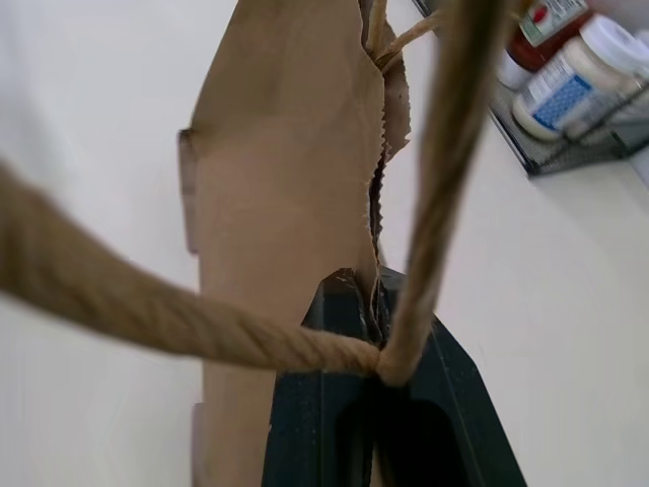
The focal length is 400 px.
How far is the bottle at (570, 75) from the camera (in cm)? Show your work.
Physical size: about 6.2 cm
Edges: (553, 58), (601, 105)
Size in the image = sqrt((601 - 553)^2 + (105 - 58)^2) = 67 px
Depth = focal length * physical size / size in the image = 400 * 6.2 / 67 = 37.0 cm
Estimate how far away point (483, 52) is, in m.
0.076
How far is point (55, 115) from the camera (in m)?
0.225
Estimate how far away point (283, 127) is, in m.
0.136
